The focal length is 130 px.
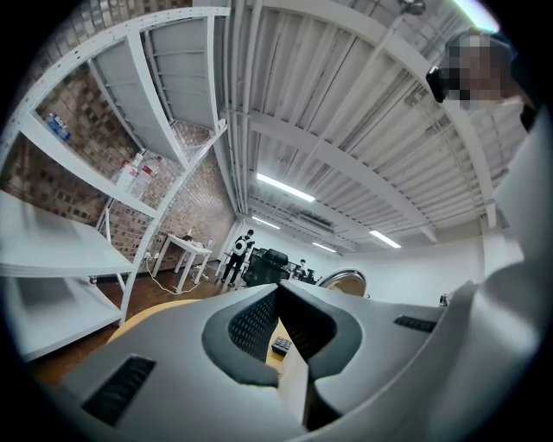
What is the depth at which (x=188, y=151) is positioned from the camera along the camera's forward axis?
1.386 m

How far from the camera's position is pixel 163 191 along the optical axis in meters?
1.282

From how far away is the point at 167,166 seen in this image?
1.170 m

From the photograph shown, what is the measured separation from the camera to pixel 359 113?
1.151 m

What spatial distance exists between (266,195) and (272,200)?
292mm

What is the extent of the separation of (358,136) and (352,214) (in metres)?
2.211

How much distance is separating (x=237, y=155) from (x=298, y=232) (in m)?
3.240

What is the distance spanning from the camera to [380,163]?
162.8 centimetres

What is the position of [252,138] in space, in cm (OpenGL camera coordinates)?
(-47.1, 150.7, -214.9)

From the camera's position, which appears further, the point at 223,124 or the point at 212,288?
the point at 212,288

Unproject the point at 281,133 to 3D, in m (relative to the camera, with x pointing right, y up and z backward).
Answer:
(0.039, 1.181, -1.578)

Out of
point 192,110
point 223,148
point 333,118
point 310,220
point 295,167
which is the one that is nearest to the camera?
point 192,110

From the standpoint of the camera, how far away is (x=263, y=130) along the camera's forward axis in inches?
63.81

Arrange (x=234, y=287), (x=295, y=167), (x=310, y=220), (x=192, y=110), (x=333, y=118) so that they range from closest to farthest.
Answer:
(x=192, y=110) < (x=333, y=118) < (x=295, y=167) < (x=234, y=287) < (x=310, y=220)

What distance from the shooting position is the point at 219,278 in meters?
3.170

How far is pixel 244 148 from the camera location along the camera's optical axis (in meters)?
1.923

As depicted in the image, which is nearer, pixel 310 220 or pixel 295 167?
pixel 295 167

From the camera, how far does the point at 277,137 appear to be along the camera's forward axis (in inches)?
65.19

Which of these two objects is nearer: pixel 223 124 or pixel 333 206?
pixel 223 124

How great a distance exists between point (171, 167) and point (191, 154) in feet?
1.177

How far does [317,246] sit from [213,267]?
369.6 centimetres

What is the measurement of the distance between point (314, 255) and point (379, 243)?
224.0 cm

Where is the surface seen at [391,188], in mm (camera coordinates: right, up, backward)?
(1953, 547, -1801)
